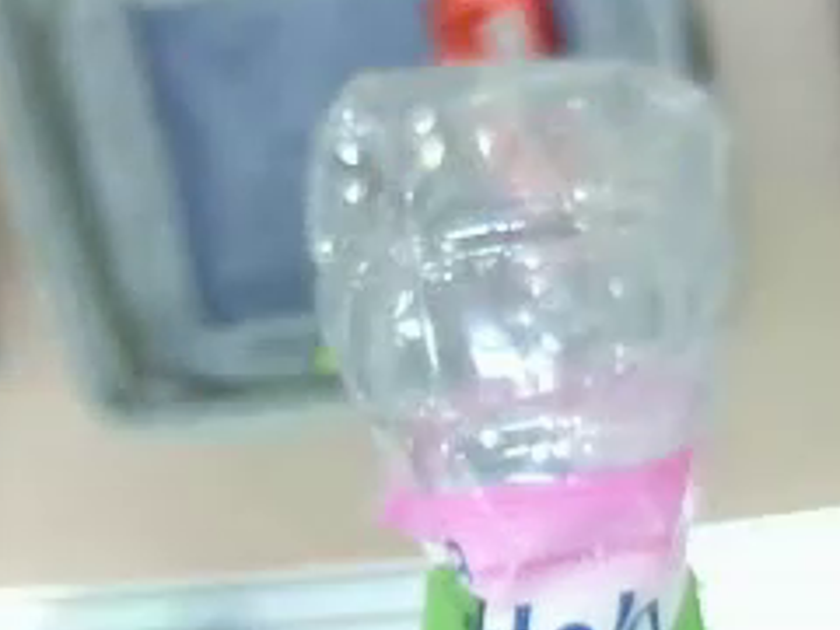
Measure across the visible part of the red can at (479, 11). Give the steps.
Real size ≈ 5.0 cm
Edge pixels: (433, 19), (550, 0)
Size in the image = √((550 − 433)² + (19 − 0)²) = 119 px
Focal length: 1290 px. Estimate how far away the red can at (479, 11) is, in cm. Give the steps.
Depth = focal length × real size ÷ size in the image = 1290 × 5.0 ÷ 119 = 54.2 cm
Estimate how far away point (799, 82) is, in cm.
54.6
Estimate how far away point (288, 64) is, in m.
0.577
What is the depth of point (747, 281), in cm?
57.2
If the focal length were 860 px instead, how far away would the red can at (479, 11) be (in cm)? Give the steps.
Depth = focal length × real size ÷ size in the image = 860 × 5.0 ÷ 119 = 36.1 cm
